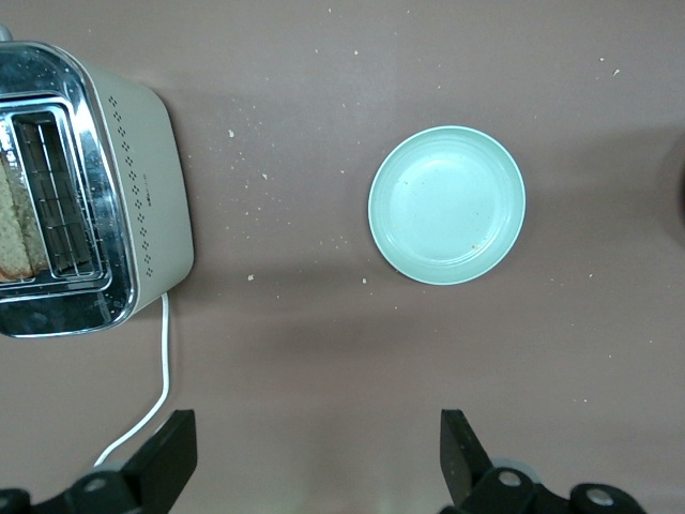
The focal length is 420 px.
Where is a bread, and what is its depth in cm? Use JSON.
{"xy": [23, 252], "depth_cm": 34.8}
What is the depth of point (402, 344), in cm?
57.9
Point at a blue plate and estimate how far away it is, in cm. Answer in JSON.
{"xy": [447, 192], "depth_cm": 53.0}
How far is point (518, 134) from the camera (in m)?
0.52
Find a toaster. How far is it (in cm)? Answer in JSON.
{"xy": [96, 238], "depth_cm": 35.5}
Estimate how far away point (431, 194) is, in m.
0.53
